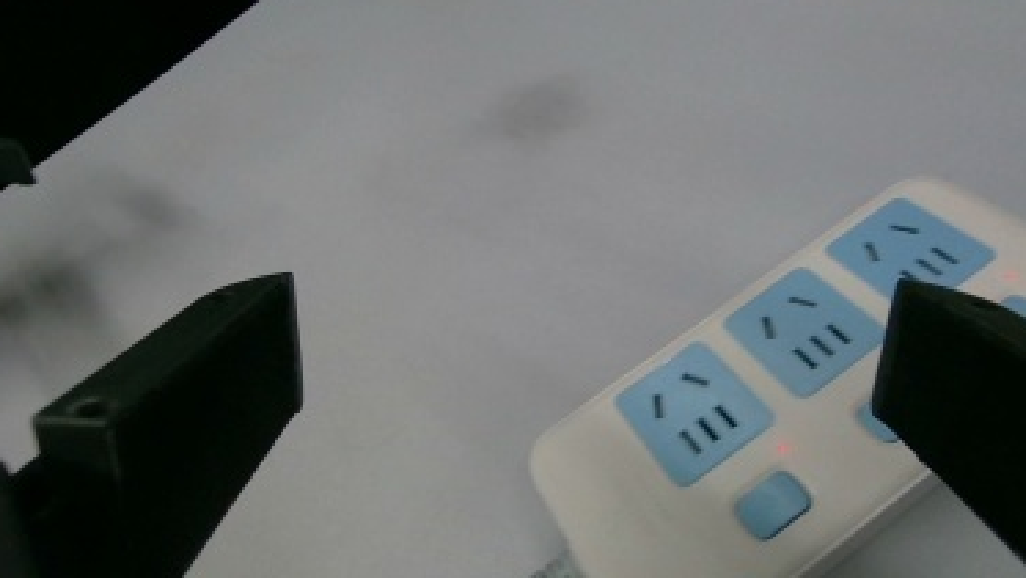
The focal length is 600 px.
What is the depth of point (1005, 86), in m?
0.24
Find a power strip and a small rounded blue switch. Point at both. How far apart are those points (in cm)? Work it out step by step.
Power strip: pixel (724, 472), depth ≈ 16.1 cm
Small rounded blue switch: pixel (779, 502), depth ≈ 15.3 cm
Offset across the image ≈ 1.2 cm
Depth offset = 16.1 - 15.3 = 0.8 cm
Distance = √(offset across the image² + depth offset²) = √(1.2² + 0.8²) = 1.4 cm
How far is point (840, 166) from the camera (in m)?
0.25
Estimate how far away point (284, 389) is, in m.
0.09
